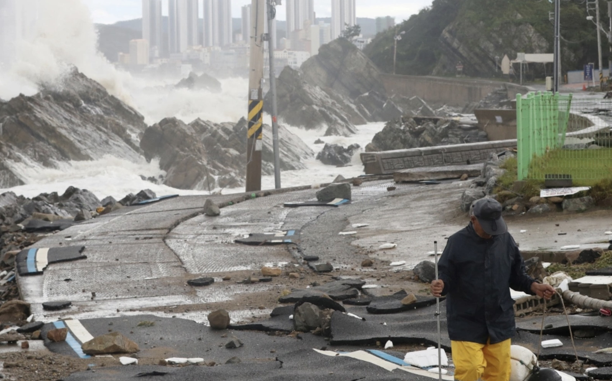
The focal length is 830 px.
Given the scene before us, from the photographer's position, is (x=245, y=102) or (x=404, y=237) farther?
(x=245, y=102)

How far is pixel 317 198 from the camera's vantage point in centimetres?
1748

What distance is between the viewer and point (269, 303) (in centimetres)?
943

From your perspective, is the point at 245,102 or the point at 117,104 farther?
the point at 245,102

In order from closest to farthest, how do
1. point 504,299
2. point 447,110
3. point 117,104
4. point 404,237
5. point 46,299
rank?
point 504,299
point 46,299
point 404,237
point 117,104
point 447,110

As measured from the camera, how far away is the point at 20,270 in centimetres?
1146

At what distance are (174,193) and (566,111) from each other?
16200 millimetres

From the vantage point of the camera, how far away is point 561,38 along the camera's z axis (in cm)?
7514

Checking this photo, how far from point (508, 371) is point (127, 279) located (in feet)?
23.2

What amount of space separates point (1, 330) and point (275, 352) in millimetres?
3301

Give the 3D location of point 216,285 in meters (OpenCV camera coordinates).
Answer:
(-1.14, 1.21, 10.56)

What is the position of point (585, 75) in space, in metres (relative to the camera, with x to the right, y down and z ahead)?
(20.70, -8.51, 62.39)

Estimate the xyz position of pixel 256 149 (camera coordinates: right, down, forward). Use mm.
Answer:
(-1212, -1009, 20405)

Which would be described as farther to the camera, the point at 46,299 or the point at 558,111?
the point at 558,111

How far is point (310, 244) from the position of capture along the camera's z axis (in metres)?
13.1

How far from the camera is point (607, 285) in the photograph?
7.68m

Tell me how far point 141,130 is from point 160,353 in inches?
1686

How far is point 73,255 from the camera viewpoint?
12.3 m

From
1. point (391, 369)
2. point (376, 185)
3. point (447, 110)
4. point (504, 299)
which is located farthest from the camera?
point (447, 110)

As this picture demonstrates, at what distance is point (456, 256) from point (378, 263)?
645 centimetres

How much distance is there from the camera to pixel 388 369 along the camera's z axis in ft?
21.1

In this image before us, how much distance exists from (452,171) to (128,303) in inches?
461

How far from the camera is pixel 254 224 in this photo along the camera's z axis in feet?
49.9
